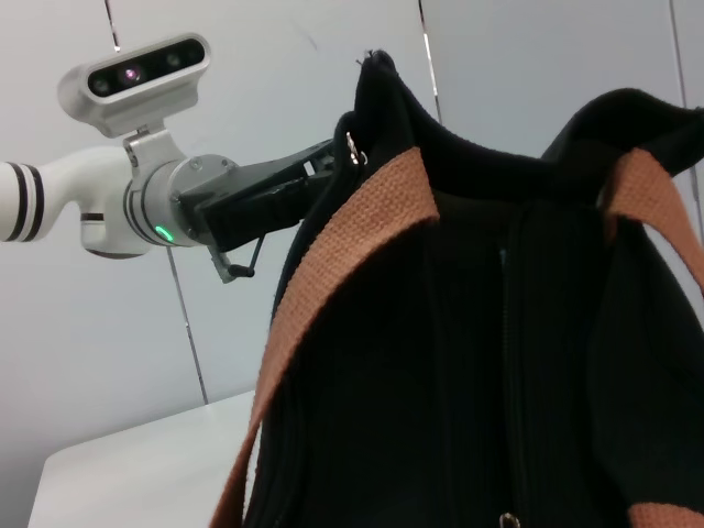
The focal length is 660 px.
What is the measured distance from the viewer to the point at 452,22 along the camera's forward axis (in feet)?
2.739

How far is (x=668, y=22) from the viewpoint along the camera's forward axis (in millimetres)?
581

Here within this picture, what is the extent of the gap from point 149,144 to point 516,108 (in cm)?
44.5

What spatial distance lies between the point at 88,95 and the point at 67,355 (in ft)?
1.461

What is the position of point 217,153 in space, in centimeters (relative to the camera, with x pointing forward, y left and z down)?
(82.7, 17.6, -13.9)

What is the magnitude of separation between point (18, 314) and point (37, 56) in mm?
293

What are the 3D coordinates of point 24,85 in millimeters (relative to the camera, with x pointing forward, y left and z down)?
(750, 373, -201)

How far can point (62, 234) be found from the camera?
0.780 metres

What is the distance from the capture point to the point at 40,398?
2.621 ft

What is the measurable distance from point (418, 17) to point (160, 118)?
1.620 feet

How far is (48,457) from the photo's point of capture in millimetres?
806

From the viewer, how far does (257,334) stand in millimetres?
875

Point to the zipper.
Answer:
(508,364)

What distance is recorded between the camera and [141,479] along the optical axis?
2.224ft

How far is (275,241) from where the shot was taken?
86.5 centimetres

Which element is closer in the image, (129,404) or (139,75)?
(139,75)

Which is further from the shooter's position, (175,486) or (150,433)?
(150,433)

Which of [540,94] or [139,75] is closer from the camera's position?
[139,75]
